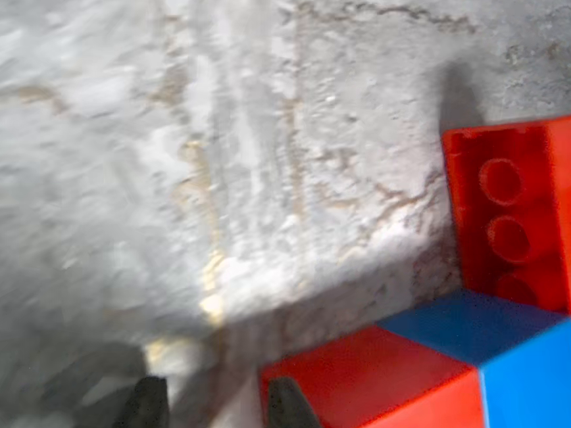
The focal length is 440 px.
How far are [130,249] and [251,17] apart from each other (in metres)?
0.062

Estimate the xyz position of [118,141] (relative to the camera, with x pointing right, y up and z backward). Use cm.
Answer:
(-3.7, 1.5, -9.2)

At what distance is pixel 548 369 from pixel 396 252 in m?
0.043

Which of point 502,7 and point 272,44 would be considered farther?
point 502,7

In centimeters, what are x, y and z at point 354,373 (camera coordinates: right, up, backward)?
(1.5, -3.3, -11.0)

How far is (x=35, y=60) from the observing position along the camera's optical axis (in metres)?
0.082

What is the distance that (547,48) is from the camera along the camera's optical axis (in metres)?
0.182

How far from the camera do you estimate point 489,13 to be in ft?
0.532

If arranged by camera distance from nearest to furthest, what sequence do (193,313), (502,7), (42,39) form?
1. (42,39)
2. (193,313)
3. (502,7)

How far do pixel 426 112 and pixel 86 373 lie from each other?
0.119m

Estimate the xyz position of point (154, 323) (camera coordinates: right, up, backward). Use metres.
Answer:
(-0.030, -0.023, -0.100)

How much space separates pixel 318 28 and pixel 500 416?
98mm

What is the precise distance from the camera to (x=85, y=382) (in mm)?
92

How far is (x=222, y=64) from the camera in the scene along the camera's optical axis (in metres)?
0.105

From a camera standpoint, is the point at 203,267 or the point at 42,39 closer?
the point at 42,39

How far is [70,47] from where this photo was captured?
8.5cm

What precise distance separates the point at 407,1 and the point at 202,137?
0.082m

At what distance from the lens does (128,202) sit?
0.095 m

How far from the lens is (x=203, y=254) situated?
0.346 ft

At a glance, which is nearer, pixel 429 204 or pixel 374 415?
pixel 374 415

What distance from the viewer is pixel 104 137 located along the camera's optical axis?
0.091 meters

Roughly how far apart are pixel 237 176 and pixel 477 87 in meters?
0.098

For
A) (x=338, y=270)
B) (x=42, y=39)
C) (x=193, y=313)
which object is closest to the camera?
(x=42, y=39)
